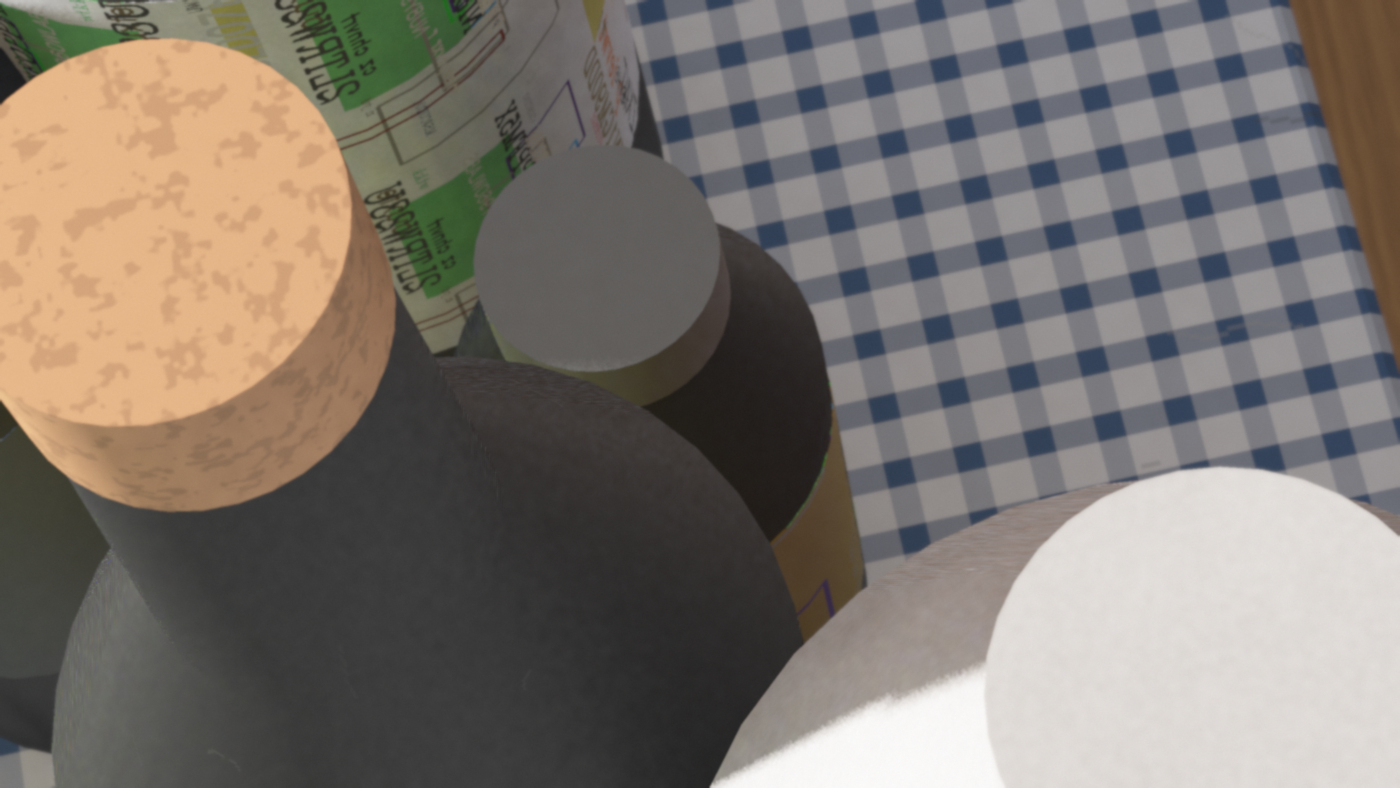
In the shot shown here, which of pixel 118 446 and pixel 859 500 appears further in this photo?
pixel 859 500

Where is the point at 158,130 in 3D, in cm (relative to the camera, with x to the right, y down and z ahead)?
(-3.9, -1.9, 26.1)

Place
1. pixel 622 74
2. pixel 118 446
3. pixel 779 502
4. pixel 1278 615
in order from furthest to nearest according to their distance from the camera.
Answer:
pixel 622 74
pixel 779 502
pixel 118 446
pixel 1278 615

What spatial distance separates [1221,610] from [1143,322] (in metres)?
0.346

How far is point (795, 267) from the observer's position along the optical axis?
1.910 feet

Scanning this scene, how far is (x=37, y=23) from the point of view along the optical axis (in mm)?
445

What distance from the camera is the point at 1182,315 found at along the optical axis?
572mm

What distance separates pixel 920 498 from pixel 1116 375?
1.43 inches

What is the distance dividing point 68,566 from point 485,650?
194 millimetres

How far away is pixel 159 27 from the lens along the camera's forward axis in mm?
439

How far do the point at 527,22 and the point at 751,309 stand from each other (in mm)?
52

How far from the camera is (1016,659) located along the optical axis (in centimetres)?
22.9

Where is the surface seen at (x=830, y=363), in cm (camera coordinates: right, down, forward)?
(2.0, -0.5, 57.5)

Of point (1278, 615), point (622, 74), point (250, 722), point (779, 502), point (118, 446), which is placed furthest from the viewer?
point (622, 74)

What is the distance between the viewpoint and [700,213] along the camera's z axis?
443 millimetres

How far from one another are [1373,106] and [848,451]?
961 millimetres

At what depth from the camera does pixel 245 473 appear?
0.264 m

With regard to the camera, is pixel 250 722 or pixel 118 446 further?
pixel 250 722

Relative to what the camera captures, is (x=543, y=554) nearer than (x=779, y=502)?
Yes

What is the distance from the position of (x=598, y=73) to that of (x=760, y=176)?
0.075 m

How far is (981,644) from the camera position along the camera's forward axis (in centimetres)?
27.1

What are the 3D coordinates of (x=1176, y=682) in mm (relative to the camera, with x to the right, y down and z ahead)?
(30, 18, 227)

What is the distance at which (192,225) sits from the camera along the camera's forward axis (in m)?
0.258
